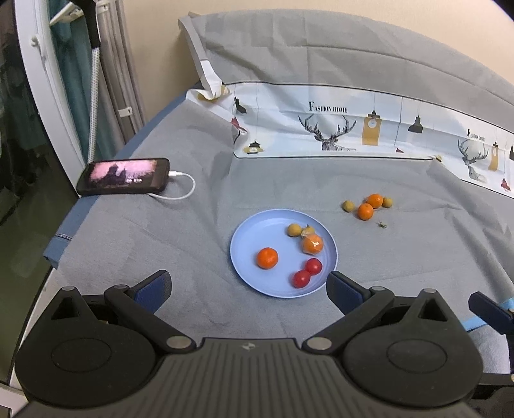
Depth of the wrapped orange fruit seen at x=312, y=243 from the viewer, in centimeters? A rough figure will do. Approx. 43 cm.
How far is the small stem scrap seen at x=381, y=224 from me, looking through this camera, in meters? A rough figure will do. Approx. 0.49 m.
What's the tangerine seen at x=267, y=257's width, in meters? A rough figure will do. Approx. 0.04 m.
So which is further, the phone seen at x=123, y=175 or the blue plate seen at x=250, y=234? The blue plate.
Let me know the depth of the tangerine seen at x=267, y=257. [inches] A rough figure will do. Approx. 16 in.
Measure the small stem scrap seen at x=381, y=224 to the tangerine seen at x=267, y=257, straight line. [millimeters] Approx. 285 mm.
